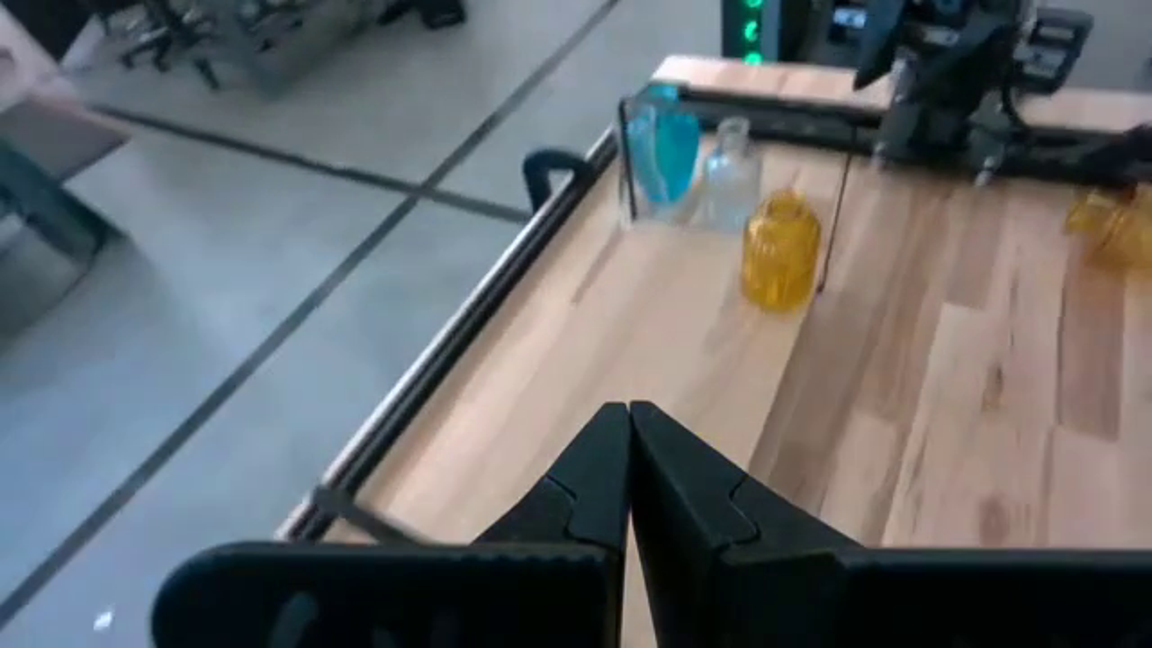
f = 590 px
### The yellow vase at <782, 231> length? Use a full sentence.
Tip to tip, the yellow vase at <782, 231> measures about 0.100 m.

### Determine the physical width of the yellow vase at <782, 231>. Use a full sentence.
The real width of the yellow vase at <782, 231> is roughly 0.061 m.

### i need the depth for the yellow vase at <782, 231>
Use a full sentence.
The estimated depth of the yellow vase at <782, 231> from the camera is 0.455 m.

